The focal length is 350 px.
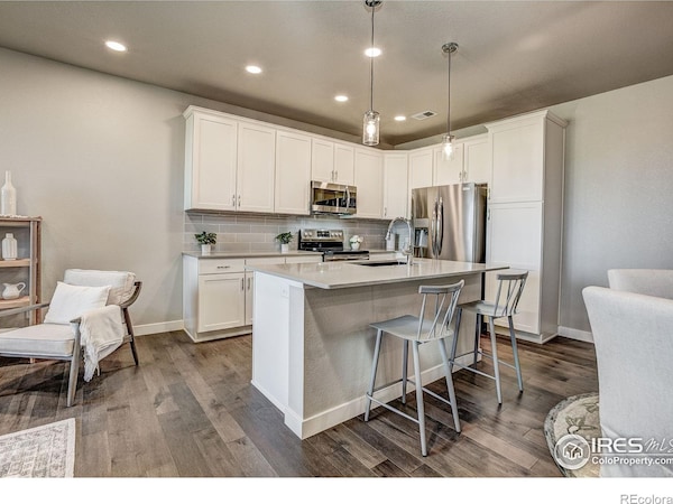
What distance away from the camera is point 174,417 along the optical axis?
2154 millimetres

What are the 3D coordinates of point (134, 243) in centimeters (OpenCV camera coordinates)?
(-220, -9, 372)

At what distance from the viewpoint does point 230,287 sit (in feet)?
12.3

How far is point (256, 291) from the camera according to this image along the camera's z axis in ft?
8.34

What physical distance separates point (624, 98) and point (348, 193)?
3216 mm

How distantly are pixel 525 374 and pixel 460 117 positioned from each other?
3320 mm

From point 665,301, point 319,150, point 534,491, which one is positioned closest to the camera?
point 665,301

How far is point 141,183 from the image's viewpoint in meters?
3.75

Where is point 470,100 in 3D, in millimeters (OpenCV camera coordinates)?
(1571, -1784, 4067)

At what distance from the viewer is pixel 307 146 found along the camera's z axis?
454 centimetres

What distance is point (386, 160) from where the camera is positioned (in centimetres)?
540

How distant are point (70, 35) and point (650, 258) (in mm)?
5683

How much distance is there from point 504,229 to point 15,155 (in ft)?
16.4

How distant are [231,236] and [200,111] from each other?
147cm

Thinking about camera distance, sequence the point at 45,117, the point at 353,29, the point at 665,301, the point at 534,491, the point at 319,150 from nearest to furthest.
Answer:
the point at 665,301 < the point at 534,491 < the point at 353,29 < the point at 45,117 < the point at 319,150

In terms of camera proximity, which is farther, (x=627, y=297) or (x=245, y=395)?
(x=245, y=395)

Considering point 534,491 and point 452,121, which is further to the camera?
point 452,121

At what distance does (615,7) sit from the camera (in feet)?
7.78

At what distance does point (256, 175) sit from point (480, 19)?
2.68 m

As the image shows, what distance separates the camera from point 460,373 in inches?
115

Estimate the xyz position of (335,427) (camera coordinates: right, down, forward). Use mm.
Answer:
(-4, 1055, 2076)

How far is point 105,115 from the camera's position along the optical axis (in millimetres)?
3513
